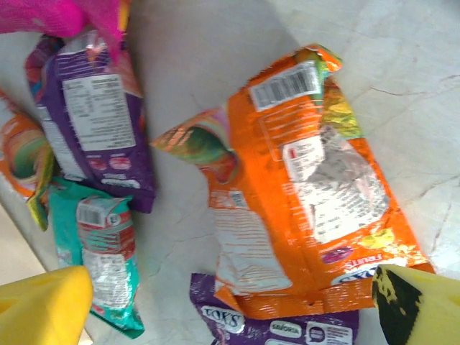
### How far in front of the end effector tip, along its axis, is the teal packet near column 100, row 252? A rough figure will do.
14 cm

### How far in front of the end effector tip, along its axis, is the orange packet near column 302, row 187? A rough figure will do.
6 cm

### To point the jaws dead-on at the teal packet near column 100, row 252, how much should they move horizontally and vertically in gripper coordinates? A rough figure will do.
12 cm left, 11 cm down

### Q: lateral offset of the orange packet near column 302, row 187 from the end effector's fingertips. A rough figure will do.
4 cm right

